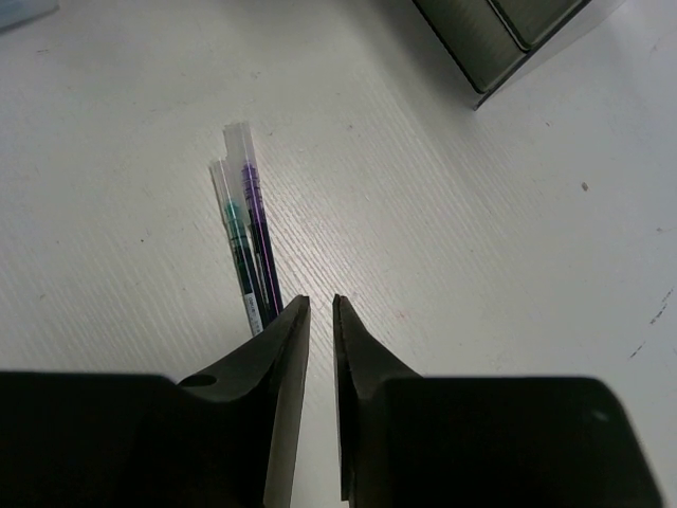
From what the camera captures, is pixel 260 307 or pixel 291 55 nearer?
pixel 260 307

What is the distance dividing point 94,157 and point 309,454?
0.691 feet

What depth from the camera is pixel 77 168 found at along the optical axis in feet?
0.766

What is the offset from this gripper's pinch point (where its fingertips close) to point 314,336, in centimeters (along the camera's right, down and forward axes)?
(-0.8, 2.9, 9.8)

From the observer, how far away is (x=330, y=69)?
0.920ft

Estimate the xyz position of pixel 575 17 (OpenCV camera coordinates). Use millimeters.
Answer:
(131, -134, 227)

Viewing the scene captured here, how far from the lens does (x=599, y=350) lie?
0.953 ft

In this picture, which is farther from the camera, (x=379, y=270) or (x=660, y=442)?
(x=660, y=442)

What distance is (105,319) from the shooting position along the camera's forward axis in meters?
0.223

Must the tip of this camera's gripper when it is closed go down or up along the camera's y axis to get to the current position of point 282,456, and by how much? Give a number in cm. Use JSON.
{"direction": "down", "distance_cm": 2.5}

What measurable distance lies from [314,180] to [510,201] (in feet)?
0.464

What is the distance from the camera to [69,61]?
24.2 centimetres

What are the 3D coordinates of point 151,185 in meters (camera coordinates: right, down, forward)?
(-0.109, -0.044, 0.241)

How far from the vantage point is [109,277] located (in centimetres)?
22.8

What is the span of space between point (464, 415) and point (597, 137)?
0.367 m

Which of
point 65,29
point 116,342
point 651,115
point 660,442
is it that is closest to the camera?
point 116,342

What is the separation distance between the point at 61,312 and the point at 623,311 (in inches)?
14.43

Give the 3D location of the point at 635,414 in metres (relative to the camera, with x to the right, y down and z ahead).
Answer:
(0.209, 0.108, 0.288)

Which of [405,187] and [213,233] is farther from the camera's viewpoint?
[405,187]

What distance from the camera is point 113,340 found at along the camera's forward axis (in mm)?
223

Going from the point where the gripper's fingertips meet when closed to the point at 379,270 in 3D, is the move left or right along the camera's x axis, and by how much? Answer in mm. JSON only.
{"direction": "right", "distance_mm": 32}

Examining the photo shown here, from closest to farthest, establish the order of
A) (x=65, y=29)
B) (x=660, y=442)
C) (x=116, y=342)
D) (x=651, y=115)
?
1. (x=116, y=342)
2. (x=65, y=29)
3. (x=660, y=442)
4. (x=651, y=115)

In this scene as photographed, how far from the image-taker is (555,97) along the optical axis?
0.321 m

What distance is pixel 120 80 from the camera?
0.811 feet

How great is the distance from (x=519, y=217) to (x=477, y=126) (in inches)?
2.85

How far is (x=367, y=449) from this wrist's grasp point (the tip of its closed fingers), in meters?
0.100

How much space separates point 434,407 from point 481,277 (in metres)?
0.262
